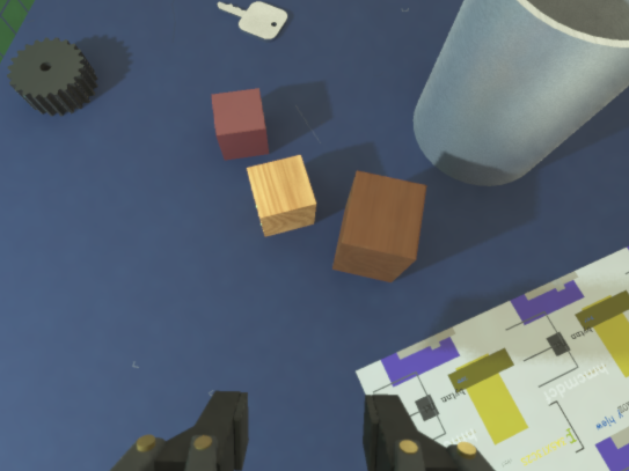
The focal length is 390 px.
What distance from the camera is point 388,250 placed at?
0.548 feet

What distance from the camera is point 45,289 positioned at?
202 millimetres

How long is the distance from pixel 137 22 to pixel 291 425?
26.9 centimetres

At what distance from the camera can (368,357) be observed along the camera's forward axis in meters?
0.20

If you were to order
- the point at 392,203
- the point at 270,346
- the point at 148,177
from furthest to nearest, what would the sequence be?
the point at 148,177
the point at 270,346
the point at 392,203

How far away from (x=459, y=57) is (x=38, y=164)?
0.23 meters

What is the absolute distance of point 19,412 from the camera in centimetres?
18.3

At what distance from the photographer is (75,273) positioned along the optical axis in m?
0.20

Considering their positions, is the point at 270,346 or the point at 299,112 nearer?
the point at 270,346

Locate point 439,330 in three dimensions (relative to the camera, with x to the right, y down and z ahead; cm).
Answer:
(6.5, 4.9, 20.4)

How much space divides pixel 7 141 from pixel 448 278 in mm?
268

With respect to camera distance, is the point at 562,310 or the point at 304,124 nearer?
the point at 562,310

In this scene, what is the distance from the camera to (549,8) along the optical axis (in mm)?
205

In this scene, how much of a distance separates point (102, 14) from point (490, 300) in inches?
12.00

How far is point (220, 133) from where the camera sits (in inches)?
8.13

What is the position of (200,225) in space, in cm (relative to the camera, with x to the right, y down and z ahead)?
(-6.3, -0.6, 21.7)

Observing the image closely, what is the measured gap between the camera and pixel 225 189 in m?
0.23

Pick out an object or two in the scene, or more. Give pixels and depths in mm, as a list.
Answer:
- cube [283, 194]: 194 mm
- block [380, 227]: 170 mm
- gear [52, 76]: 225 mm
- mug [536, 63]: 150 mm
- key [258, 20]: 263 mm
